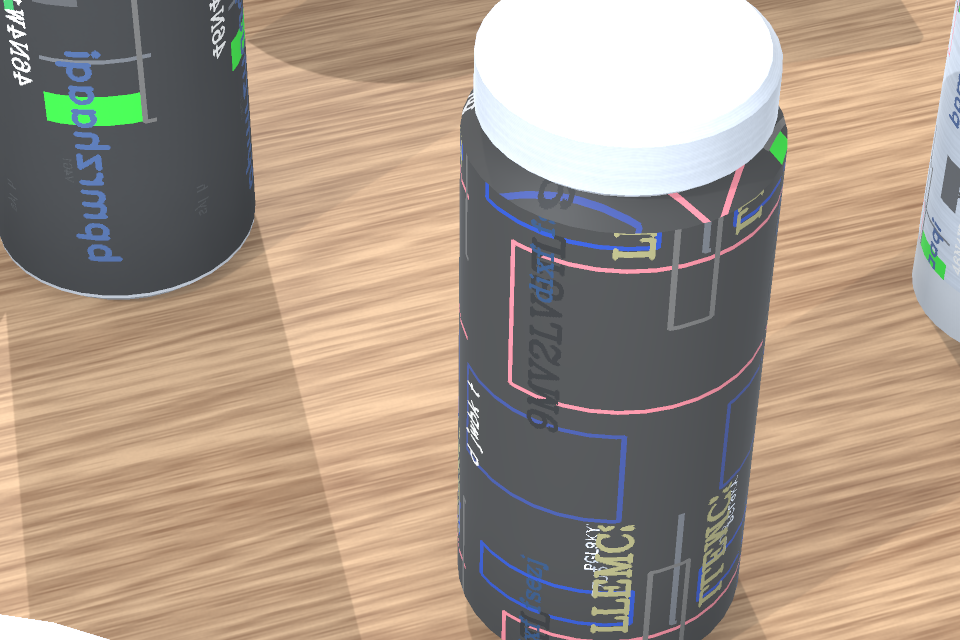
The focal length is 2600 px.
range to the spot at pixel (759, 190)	484 mm
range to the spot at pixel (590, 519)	526 mm
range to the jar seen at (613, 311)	488 mm
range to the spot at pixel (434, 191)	686 mm
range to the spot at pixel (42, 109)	611 mm
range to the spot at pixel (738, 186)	482 mm
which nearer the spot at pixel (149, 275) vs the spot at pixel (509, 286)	The spot at pixel (509, 286)
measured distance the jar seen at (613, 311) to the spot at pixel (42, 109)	184 mm
